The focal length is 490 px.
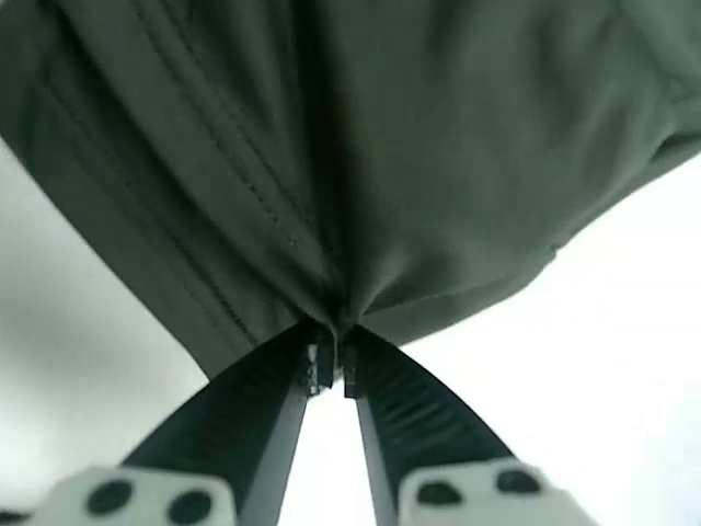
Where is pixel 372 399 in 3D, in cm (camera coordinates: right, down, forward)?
(0.3, 2.8, 10.1)

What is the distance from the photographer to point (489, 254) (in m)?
0.127

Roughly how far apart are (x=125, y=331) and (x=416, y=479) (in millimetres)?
93

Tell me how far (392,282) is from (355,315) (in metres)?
0.013

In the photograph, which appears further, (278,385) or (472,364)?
(472,364)

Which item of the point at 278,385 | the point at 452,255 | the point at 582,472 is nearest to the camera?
the point at 278,385

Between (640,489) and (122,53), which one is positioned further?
(640,489)

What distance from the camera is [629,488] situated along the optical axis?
15.8 cm

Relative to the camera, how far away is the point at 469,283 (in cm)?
12.9

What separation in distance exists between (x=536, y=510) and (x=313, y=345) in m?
0.065

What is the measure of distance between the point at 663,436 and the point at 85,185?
0.176 meters

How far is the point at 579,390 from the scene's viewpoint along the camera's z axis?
5.62 inches

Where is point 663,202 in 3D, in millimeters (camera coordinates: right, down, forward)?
(74, -15, 121)

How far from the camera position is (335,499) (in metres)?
0.159

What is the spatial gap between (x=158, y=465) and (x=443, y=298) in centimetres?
7.8

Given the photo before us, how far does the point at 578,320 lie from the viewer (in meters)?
0.134

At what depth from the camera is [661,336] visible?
136 mm

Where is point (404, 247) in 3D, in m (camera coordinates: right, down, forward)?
(0.011, -0.004, 0.126)

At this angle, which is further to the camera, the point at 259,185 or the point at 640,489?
the point at 640,489

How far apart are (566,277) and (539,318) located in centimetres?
1.3

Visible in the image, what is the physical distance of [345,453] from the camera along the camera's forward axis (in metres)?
0.151

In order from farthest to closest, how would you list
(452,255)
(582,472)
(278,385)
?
(582,472)
(452,255)
(278,385)

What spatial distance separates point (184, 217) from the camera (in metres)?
0.125
